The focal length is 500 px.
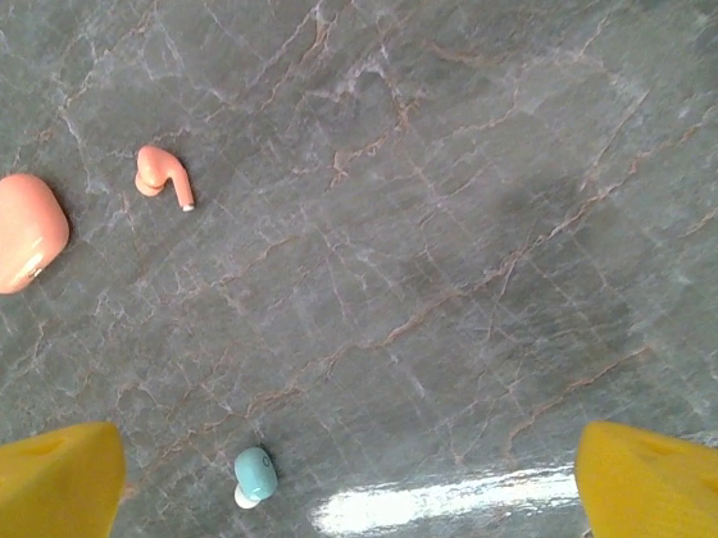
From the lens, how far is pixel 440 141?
0.594ft

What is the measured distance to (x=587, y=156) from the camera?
0.166 metres

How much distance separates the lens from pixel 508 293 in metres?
0.179

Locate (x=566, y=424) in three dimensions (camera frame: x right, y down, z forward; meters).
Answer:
(0.073, 0.055, 0.178)

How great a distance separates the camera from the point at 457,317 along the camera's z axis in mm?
186

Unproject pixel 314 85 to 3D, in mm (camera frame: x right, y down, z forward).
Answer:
(-17, -72, 194)

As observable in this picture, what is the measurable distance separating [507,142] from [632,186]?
42 mm

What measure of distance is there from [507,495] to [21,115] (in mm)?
287

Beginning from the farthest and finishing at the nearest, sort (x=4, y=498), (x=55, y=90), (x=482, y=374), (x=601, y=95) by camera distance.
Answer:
1. (x=55, y=90)
2. (x=482, y=374)
3. (x=601, y=95)
4. (x=4, y=498)

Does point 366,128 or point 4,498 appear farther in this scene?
point 366,128

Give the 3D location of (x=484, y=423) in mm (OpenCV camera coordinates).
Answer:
(46, 57, 188)

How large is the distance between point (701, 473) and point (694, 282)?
0.108m

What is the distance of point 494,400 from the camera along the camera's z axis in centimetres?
18.5

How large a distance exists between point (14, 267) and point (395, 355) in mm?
191

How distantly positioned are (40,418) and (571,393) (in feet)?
0.872

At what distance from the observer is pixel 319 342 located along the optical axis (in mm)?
206

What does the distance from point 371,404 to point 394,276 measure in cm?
5.3

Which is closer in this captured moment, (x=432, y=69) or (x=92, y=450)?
(x=92, y=450)

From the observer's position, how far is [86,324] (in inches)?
9.79

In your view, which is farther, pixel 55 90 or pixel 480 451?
pixel 55 90

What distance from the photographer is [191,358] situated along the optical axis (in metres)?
0.229

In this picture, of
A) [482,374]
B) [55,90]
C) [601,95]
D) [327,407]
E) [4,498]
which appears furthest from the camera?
[55,90]

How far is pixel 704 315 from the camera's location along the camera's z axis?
0.526ft
